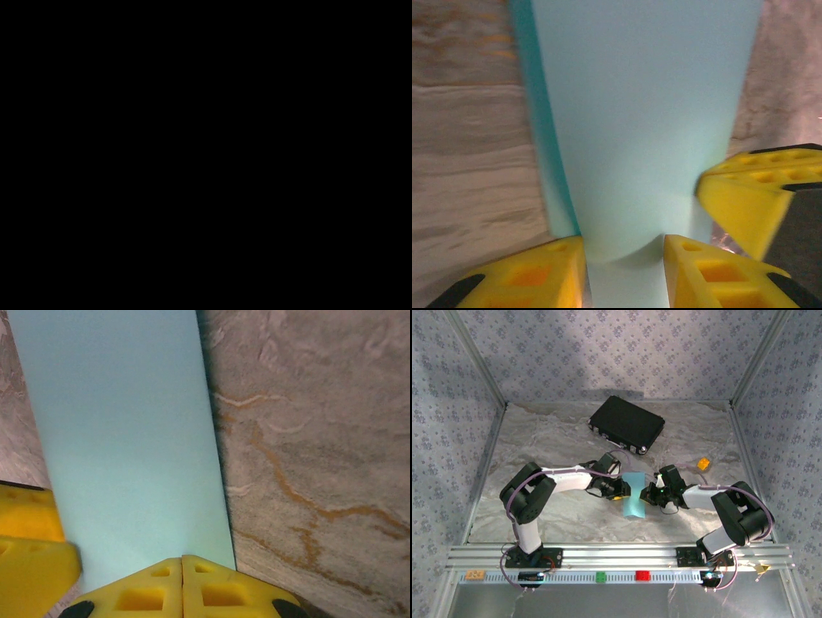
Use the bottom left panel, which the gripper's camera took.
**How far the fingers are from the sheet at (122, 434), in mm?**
Looks like 49 mm.

